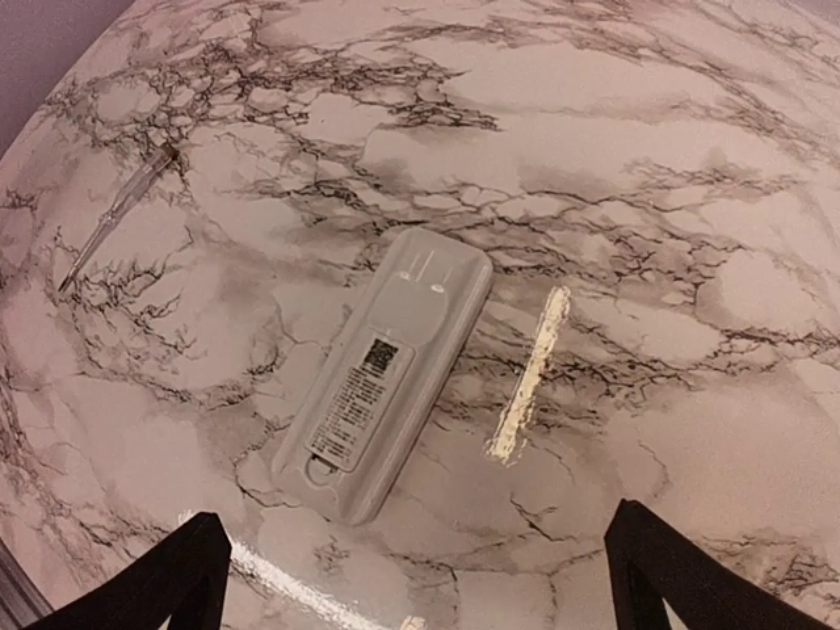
Is the strip located at (x=517, y=412) still farther away than 20 cm along the line the tool tip is pointing?

no

What side-to-side motion aligns the claw with the strip located at (x=517, y=412)?

4.4 cm to the right

